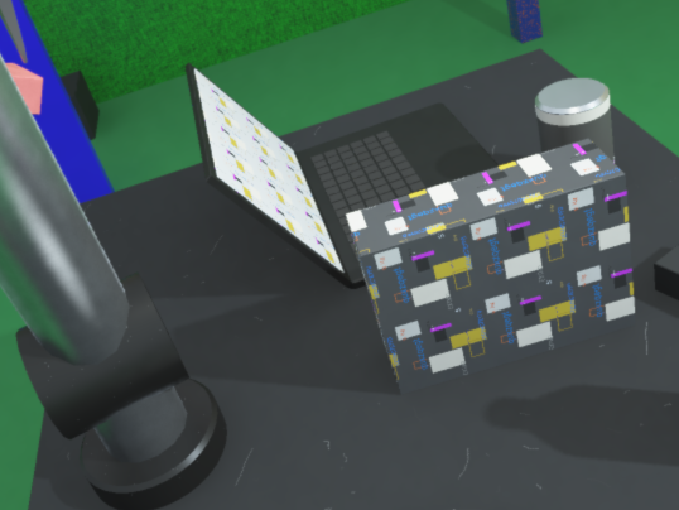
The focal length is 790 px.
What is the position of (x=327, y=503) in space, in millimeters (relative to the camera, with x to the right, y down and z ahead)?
(-10, 200, 652)

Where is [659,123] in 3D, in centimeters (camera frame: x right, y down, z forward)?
(95.6, -39.7, 245.0)

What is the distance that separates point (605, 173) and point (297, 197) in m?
0.392

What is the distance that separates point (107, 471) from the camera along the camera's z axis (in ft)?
2.256

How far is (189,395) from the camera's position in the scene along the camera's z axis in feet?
2.424

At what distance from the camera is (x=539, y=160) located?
67.5 centimetres

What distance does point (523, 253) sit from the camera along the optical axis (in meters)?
0.658

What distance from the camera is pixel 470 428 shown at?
67.7 cm

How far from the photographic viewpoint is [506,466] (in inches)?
25.19

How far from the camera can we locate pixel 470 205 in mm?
649

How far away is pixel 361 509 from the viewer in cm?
63.9

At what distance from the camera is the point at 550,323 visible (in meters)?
0.706

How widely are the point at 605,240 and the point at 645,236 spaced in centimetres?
17.3

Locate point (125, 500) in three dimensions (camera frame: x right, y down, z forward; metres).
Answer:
(-0.183, 0.210, 0.677)
